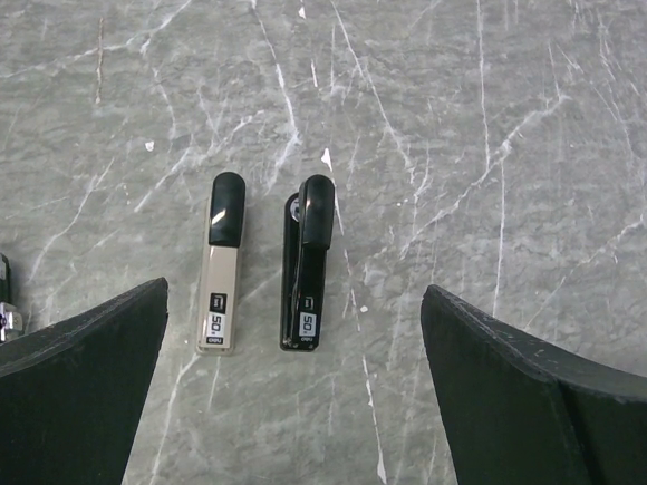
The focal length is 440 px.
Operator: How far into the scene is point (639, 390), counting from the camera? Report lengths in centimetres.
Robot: ~6.5 centimetres
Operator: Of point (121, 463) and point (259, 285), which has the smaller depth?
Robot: point (121, 463)
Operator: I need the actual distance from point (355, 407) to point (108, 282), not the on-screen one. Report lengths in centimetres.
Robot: ~24.0 centimetres
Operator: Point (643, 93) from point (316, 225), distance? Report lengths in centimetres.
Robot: ~58.4 centimetres
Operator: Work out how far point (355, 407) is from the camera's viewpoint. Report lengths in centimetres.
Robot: ~38.8 centimetres
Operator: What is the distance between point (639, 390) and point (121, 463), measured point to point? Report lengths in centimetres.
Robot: ~11.8 centimetres
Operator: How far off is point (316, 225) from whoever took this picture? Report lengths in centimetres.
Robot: ~36.3 centimetres
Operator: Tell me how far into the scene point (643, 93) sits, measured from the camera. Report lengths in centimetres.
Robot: ~64.1 centimetres
